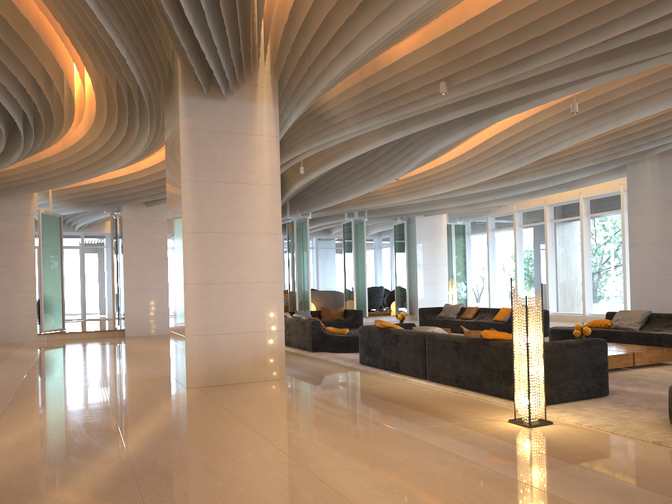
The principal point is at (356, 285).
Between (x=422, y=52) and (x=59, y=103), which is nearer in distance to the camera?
(x=422, y=52)

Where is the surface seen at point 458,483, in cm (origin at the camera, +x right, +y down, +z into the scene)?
(59, 115, 337)

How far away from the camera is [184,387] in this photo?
706 cm

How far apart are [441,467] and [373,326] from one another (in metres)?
4.74

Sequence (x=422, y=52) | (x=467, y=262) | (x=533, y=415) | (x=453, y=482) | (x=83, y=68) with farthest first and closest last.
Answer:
(x=467, y=262) → (x=83, y=68) → (x=422, y=52) → (x=533, y=415) → (x=453, y=482)

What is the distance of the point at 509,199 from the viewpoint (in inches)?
658

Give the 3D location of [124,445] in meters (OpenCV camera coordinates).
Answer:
(-1.76, 1.22, 4.41)

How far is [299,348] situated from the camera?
10994mm

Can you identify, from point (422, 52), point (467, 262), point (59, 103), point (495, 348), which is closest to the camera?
point (495, 348)

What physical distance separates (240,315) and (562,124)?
20.5 ft

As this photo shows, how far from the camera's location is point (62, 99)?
8089 millimetres

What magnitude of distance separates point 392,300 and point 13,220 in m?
13.8

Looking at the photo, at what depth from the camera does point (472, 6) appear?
6.02 meters

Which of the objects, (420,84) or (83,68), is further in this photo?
(83,68)

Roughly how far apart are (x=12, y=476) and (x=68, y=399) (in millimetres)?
2851

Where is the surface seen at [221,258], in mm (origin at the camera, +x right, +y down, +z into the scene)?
(-1660, -337, 7174)

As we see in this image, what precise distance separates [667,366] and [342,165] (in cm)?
854

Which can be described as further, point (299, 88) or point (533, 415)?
point (299, 88)

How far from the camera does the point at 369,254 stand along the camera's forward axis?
2746 cm

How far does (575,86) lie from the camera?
7.24 meters

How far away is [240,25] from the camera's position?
6023 mm

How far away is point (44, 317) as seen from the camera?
15.1 meters

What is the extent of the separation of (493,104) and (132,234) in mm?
11309
